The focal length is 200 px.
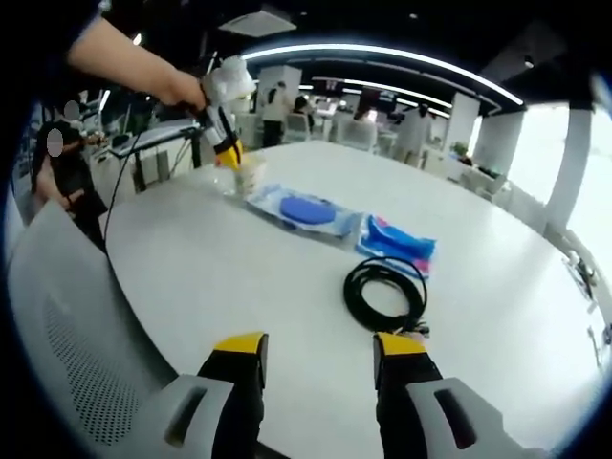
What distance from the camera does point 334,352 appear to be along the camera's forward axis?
174 millimetres

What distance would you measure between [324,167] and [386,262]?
46.0 cm

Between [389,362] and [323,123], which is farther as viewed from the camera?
[323,123]

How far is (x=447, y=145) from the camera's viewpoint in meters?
4.199

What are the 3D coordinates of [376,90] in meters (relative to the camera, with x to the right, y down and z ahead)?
(0.956, -2.354, 2.481)

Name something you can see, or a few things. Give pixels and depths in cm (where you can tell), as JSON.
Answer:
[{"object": "grey mesh chair", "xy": [87, 335]}, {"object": "bag", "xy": [306, 211], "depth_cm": 36.3}, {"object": "cable coil", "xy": [386, 292]}]

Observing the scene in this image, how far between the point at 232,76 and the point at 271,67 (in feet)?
17.334

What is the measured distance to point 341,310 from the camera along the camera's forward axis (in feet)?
0.714

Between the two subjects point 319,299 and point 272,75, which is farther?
point 272,75

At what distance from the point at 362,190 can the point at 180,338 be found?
0.510m

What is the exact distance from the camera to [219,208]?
364 mm

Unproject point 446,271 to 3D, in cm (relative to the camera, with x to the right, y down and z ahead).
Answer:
(22.4, 5.7, 29.4)

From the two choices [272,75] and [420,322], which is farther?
[272,75]

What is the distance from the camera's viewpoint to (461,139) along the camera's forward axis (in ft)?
12.754

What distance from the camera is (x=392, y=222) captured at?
1.314 feet

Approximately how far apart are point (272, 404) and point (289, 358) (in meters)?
0.050

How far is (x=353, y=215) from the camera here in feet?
1.189

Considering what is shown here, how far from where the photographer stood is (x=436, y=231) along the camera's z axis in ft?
1.316
